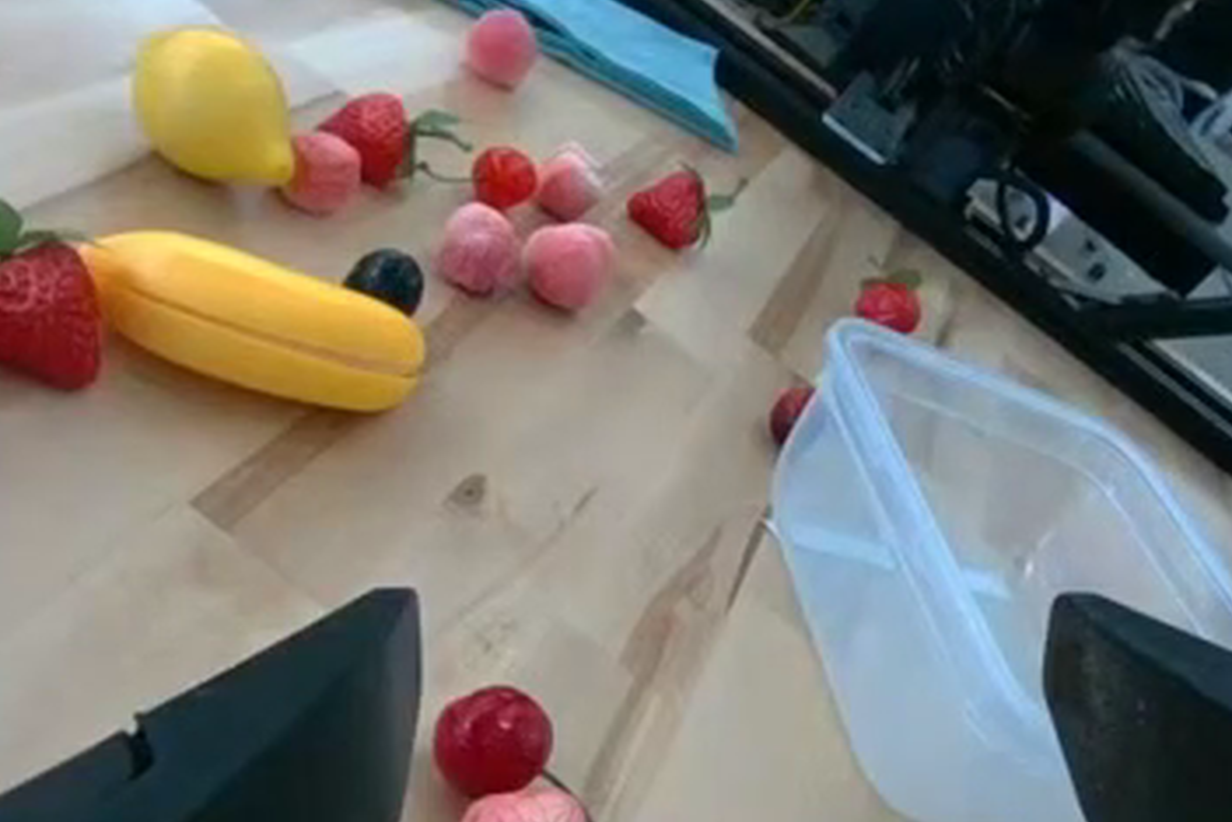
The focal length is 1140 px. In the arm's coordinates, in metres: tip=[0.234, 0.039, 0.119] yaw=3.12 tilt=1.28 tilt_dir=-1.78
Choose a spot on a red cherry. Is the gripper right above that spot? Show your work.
Red cherry: at (491, 732)
Going straight down, the gripper lands: below the image
Offset right in the image: about 0.038 m
Offset up in the image: about 0.101 m
Image right, in the arm's axes = (cos(yaw), sin(yaw)) = (cos(3.12), sin(3.12)) = (-1.000, 0.022)
Image up, in the arm's axes = (-sin(yaw), cos(yaw)) = (-0.022, -1.000)
Move = offset right * image right + offset up * image up = 0.038 * (-1.000, 0.022) + 0.101 * (-0.022, -1.000) = (-0.040, -0.100) m
Goal = tip + move = (0.234, 0.039) + (-0.040, -0.100) = (0.194, -0.061) m
Length of the move = sqrt((-0.040)^2 + (-0.100)^2) = 0.108 m
Lined up (within 0.02 m)? 0.108 >= 0.02, so no
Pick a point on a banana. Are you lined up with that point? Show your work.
Banana: at (218, 309)
Going straight down, the gripper lands: below the image
Offset right in the image: about -0.064 m
Offset up in the image: about 0.207 m
Image right, in the arm's axes = (cos(yaw), sin(yaw)) = (cos(3.12), sin(3.12)) = (-1.000, 0.022)
Image up, in the arm's axes = (-sin(yaw), cos(yaw)) = (-0.022, -1.000)
Move = offset right * image right + offset up * image up = -0.064 * (-1.000, 0.022) + 0.207 * (-0.022, -1.000) = (0.059, -0.208) m
Goal = tip + move = (0.234, 0.039) + (0.059, -0.208) = (0.293, -0.169) m
Length of the move = sqrt(0.059^2 + (-0.208)^2) = 0.216 m
Lined up (within 0.02 m)? 0.216 >= 0.02, so no
